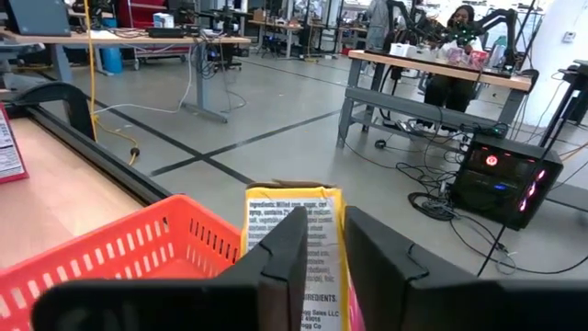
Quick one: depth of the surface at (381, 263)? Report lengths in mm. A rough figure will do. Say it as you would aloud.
Sixty-nine millimetres
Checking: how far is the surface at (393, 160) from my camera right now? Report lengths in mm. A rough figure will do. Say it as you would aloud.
Two thousand five hundred ninety-one millimetres
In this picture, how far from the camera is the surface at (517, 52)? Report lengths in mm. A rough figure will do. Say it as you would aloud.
Two thousand one hundred ninety-seven millimetres
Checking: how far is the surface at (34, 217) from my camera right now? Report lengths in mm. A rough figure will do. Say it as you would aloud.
Two hundred eighty millimetres
